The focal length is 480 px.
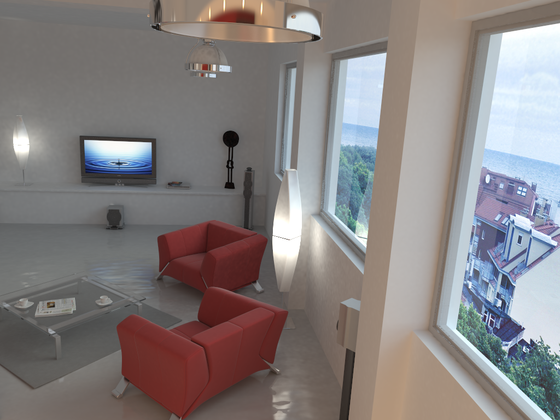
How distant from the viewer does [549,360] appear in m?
2.01

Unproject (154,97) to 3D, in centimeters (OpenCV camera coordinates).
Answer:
(-236, -213, 913)

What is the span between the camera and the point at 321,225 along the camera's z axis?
5.24m

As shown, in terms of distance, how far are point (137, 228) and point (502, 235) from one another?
7436mm

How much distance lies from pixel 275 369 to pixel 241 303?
28.0 inches

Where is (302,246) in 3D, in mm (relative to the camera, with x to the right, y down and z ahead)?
(262, 431, 5744)

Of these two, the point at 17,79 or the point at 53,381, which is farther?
the point at 17,79

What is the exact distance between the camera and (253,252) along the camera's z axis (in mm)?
6194

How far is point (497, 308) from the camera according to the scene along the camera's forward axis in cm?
236

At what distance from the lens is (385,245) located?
2908 millimetres

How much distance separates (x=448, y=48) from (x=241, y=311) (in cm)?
282

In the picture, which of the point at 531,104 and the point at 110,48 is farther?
the point at 110,48

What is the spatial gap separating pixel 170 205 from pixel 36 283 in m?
3.22

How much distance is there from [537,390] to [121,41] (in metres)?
8.71

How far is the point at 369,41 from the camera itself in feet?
12.6

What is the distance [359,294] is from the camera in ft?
13.0

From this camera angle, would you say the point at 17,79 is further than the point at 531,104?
Yes

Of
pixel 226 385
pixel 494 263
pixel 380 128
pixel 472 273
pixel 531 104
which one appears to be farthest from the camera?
pixel 226 385

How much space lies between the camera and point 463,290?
2.66m

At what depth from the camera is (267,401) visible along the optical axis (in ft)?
13.6

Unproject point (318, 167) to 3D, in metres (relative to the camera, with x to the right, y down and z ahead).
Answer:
(0.44, -0.48, 5.54)

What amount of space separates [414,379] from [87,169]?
25.3 ft

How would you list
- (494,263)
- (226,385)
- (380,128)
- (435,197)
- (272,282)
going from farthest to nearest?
(272,282)
(226,385)
(380,128)
(435,197)
(494,263)
